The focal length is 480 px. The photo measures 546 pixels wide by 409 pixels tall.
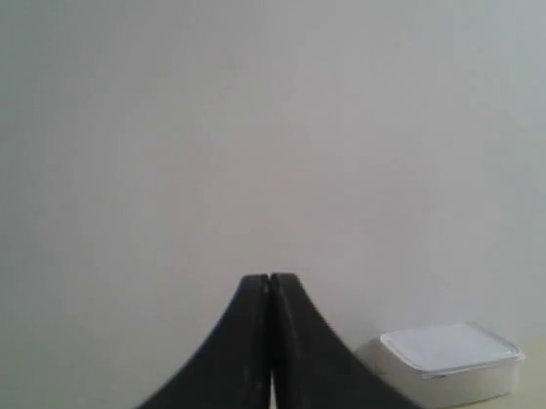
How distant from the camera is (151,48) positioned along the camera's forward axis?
612mm

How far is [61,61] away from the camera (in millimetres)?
588

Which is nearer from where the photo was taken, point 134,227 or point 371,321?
point 134,227

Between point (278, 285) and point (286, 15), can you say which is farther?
point (286, 15)

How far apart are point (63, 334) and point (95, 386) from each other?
90mm

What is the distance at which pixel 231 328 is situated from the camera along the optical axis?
0.293ft

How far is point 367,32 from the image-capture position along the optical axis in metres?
0.691

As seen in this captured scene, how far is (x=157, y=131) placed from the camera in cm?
63.7

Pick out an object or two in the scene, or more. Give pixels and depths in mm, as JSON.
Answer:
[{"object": "white container", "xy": [452, 361], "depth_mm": 708}, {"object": "wall", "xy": [247, 116], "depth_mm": 667}]

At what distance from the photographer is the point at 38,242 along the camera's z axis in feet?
2.063

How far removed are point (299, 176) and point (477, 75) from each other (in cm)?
32.7

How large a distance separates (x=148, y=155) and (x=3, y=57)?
0.206 m

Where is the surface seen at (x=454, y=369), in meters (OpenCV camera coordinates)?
(0.252, 0.228, 0.691)

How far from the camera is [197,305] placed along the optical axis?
703 millimetres

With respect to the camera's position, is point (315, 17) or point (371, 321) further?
point (371, 321)

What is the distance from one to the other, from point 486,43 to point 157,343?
672mm

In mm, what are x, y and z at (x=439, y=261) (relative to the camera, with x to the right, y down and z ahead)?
(272, 92, 803)

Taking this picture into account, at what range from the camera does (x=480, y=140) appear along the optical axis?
0.780 metres
